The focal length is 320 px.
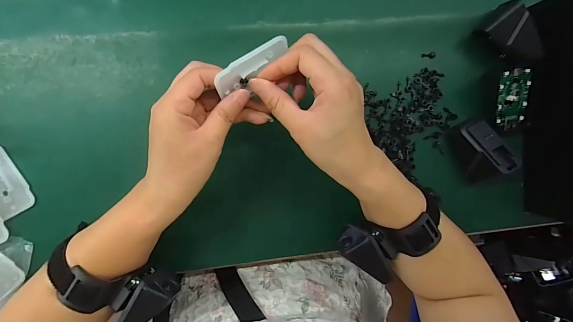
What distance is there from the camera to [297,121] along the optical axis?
0.818ft

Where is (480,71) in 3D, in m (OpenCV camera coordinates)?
(0.210, -0.098, 0.344)

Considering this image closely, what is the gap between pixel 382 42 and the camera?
0.34 meters

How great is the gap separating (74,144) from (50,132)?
0.03m

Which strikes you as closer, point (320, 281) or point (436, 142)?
point (436, 142)

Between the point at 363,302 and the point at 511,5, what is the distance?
0.37 meters

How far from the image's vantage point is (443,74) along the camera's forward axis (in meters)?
0.34

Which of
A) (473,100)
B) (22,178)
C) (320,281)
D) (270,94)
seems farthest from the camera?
(320,281)

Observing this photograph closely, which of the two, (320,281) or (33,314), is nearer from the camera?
(33,314)

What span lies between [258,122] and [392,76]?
0.17 m

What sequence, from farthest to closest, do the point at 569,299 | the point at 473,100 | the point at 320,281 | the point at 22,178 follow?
the point at 569,299 → the point at 320,281 → the point at 473,100 → the point at 22,178

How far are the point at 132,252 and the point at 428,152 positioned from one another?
310mm

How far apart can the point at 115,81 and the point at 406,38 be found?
0.31 meters

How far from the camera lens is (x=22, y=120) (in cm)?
31.0

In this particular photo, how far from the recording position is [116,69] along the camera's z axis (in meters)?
0.31

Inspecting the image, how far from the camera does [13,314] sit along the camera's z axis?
0.846 feet

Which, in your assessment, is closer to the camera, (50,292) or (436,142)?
(50,292)

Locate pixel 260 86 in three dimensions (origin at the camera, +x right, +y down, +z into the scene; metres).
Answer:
(-0.020, -0.060, 0.254)

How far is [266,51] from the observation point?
0.828ft

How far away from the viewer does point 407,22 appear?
0.34m

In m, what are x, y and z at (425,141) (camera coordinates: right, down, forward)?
(0.155, -0.022, 0.354)

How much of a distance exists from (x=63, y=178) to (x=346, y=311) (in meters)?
0.34

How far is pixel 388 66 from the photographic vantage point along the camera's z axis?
34.2 centimetres
